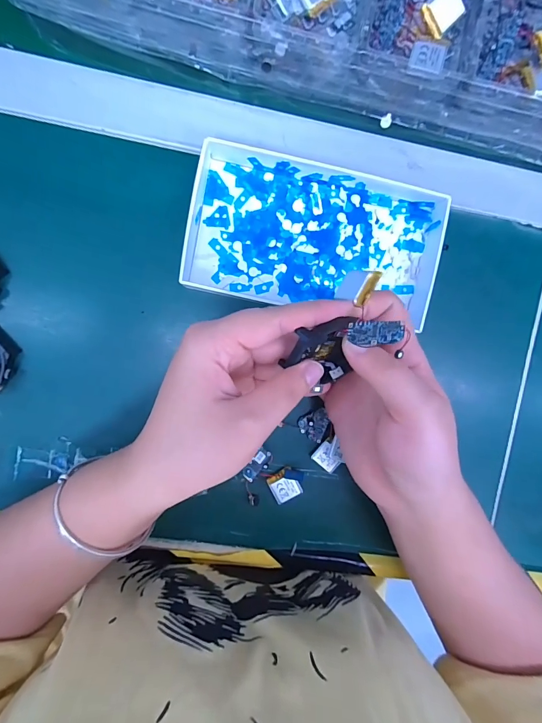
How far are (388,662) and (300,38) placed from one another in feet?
1.272

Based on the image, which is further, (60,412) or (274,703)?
(60,412)

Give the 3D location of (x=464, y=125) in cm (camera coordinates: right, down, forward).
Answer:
(13.9, -17.0, 26.2)

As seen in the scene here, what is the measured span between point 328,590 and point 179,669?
11.7 cm

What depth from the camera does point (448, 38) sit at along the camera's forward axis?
0.240 metres

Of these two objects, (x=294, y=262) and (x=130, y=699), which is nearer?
(x=130, y=699)

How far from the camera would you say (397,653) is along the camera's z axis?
22.1cm

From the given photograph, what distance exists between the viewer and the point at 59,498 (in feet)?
0.667

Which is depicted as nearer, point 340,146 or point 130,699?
point 130,699

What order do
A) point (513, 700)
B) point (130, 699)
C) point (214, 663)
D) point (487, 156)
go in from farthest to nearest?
point (487, 156), point (513, 700), point (214, 663), point (130, 699)

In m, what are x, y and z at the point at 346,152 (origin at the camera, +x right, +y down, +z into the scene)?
(0.057, -0.157, 0.274)

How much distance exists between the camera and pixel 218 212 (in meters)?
0.267

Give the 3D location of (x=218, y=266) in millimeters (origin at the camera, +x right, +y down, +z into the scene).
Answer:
(-39, -70, 271)

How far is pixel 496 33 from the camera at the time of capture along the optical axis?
23.2 centimetres

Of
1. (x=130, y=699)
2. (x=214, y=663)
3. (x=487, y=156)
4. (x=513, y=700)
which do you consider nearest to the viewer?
(x=130, y=699)

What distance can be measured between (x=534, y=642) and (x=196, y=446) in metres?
0.269

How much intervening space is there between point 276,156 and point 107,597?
31.0 centimetres

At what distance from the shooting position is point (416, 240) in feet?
0.904

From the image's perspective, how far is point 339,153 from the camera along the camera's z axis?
273 mm

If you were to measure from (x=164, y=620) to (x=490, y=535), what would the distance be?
208 millimetres

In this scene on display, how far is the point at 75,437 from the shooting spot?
277 millimetres

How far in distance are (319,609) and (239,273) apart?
241 mm

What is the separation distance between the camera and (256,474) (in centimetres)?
28.2
